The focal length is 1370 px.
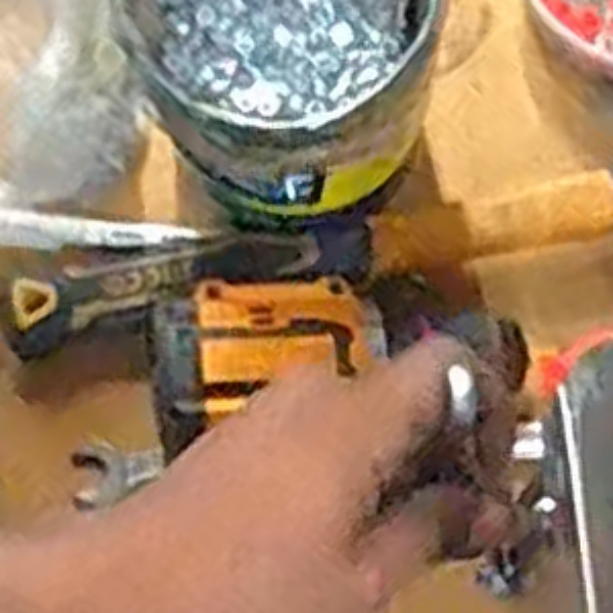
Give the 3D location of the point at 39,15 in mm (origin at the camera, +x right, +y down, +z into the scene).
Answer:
(-102, -112, 535)

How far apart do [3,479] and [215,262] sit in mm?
122

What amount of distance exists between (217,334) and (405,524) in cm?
12.4

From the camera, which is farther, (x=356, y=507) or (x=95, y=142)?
(x=95, y=142)

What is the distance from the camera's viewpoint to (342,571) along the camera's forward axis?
1.285 ft

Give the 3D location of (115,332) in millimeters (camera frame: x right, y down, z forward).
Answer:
(-78, 11, 564)

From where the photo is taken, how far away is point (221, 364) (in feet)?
1.63

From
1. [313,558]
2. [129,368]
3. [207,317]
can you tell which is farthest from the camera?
[129,368]

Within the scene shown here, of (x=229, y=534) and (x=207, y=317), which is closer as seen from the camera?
(x=229, y=534)

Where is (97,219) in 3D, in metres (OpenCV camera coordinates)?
(-0.087, -0.036, 0.572)

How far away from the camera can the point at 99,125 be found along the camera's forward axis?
0.57m

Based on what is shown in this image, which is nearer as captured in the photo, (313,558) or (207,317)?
(313,558)

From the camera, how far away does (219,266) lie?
547 mm

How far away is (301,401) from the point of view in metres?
0.41

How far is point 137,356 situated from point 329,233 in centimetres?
9.5

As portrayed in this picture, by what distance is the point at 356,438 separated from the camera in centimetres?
39.8

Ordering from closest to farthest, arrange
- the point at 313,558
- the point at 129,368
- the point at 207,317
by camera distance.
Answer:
the point at 313,558, the point at 207,317, the point at 129,368

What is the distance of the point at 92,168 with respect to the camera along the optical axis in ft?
1.89

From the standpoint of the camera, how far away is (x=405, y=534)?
40.9 centimetres

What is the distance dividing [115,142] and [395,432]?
23.6cm

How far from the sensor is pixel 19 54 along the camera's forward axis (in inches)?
21.26

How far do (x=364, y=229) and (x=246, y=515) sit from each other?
18.9 cm
